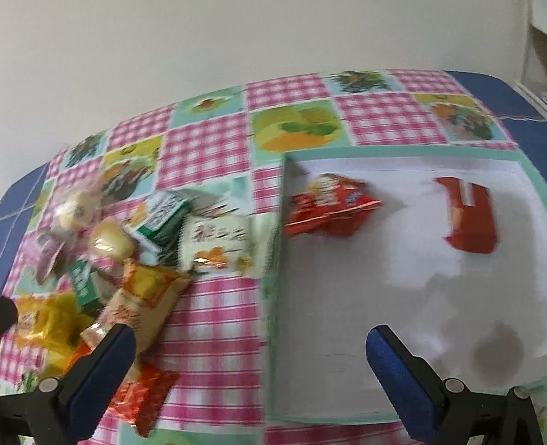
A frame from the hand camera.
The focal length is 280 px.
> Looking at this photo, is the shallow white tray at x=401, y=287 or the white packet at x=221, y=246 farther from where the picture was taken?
the white packet
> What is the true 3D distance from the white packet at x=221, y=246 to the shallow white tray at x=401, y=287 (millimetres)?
149 mm
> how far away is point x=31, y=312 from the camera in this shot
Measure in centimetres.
18.9 cm
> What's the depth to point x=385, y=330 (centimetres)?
9.7 cm
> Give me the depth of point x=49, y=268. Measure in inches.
10.0 in
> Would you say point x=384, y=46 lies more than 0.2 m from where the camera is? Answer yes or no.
yes
